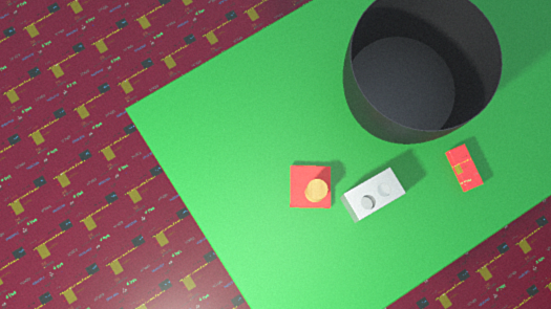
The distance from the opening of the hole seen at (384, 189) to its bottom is 0.008 m.
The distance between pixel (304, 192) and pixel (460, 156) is 0.295 m.
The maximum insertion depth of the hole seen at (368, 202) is 0.027 m.
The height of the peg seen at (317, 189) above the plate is 0.034 m.
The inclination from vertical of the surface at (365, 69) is 90°.
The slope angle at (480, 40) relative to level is 87°.
